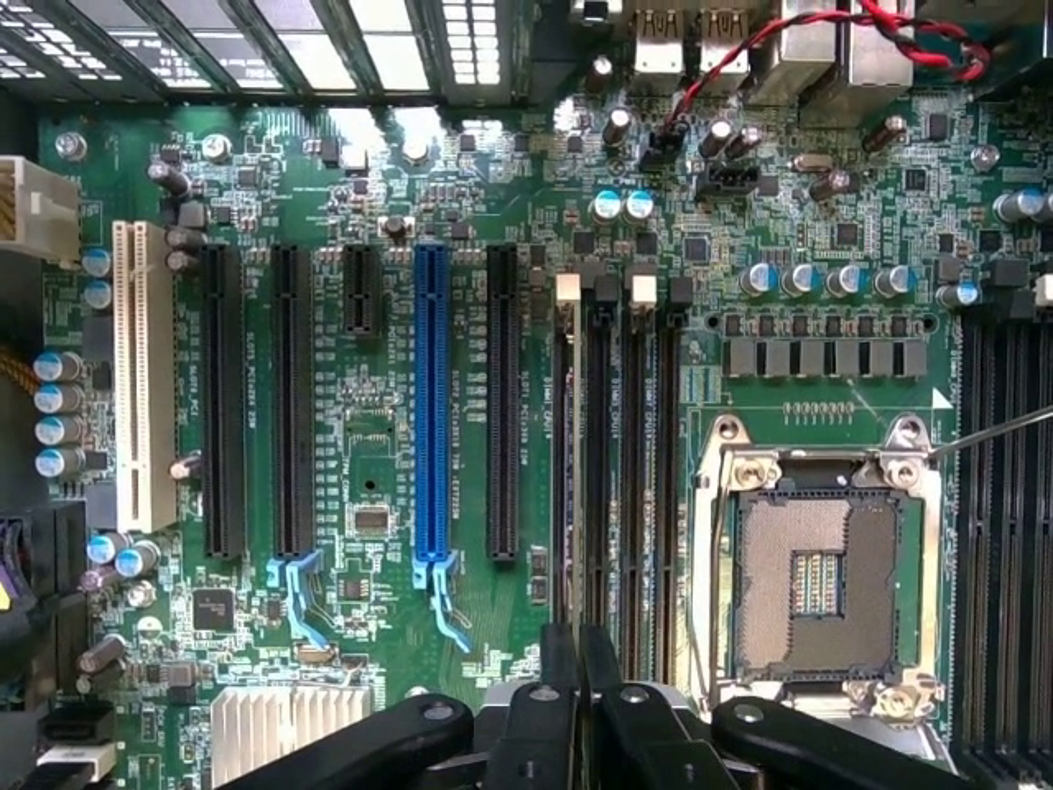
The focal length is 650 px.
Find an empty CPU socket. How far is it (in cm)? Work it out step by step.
Position in the image: (818, 575)
Edges: (814, 677), (820, 491)
Apparent size = √((820 − 814)² + (677 − 491)²) = 186 px
Actual size ≈ 5.7 cm
Depth = focal length × actual size ÷ apparent size = 650 × 5.7 ÷ 186 = 19.9 cm
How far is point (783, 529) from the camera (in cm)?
19.6
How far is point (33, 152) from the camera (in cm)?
18.8
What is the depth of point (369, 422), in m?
0.194
